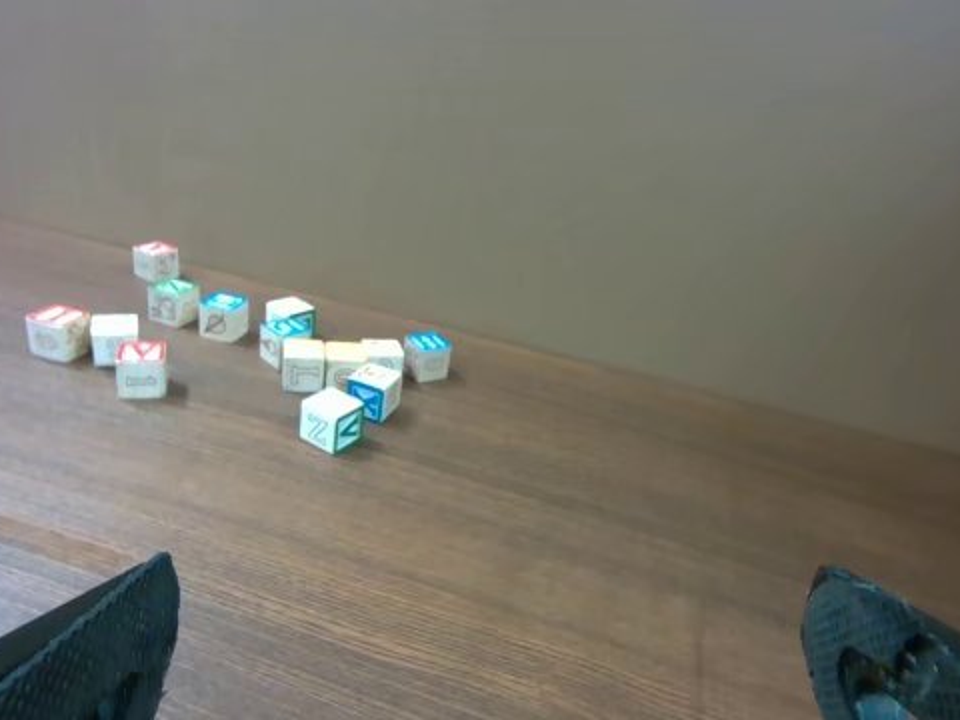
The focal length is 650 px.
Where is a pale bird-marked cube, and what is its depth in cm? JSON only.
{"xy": [55, 323], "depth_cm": 46.6}
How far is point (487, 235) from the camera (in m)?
0.615
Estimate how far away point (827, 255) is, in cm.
56.0
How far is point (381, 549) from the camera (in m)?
0.362
